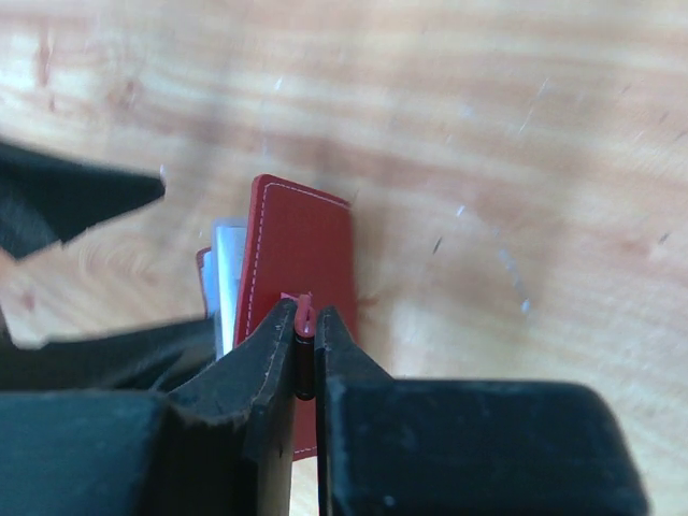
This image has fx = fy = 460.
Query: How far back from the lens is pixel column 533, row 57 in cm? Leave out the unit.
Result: 17.9
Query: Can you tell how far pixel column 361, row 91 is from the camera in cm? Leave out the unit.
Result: 21.0
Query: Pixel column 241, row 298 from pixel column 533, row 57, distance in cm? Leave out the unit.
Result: 14.3
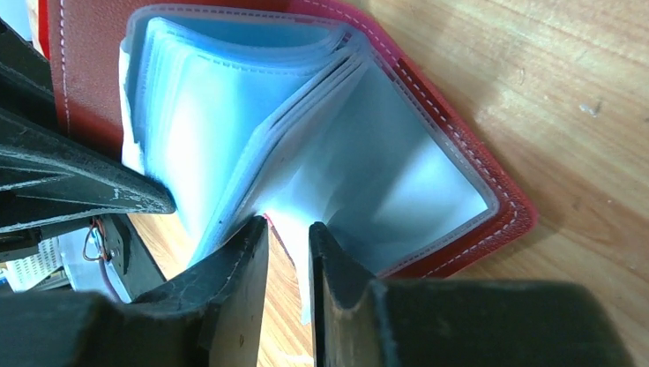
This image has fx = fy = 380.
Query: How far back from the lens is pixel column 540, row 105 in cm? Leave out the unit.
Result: 9.2
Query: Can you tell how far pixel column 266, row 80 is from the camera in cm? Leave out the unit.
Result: 9.6
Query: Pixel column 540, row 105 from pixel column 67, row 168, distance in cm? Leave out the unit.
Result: 14.0
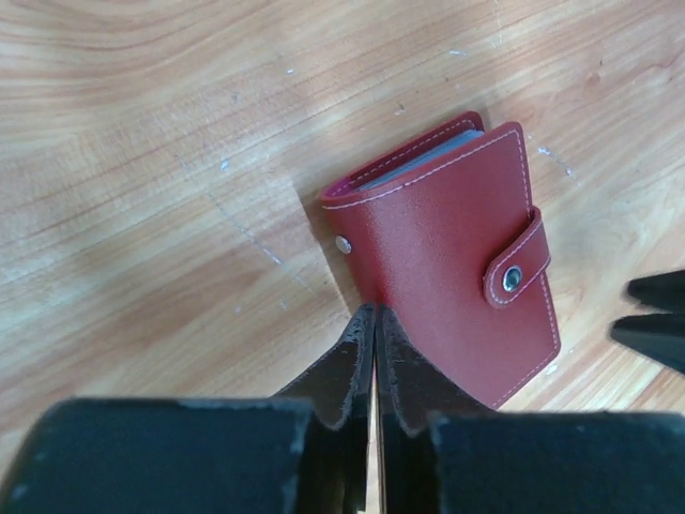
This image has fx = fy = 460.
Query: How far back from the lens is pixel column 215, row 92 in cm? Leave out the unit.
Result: 13.5
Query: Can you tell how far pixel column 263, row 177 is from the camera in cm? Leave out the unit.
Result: 14.6
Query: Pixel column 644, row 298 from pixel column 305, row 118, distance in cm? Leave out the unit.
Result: 14.4
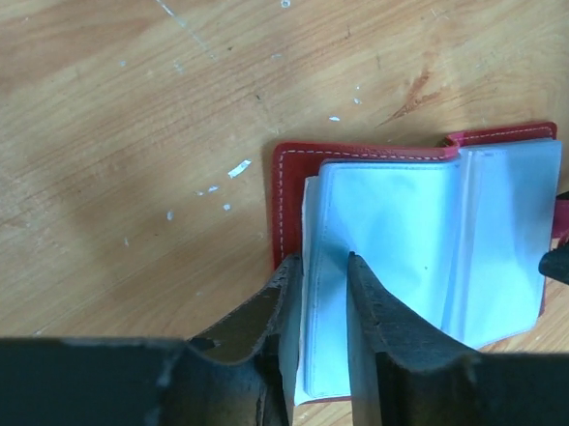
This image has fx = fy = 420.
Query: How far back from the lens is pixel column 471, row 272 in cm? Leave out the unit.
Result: 17.0
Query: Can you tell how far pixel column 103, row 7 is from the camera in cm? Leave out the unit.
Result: 11.6
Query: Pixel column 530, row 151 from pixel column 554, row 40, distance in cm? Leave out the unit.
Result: 5.6
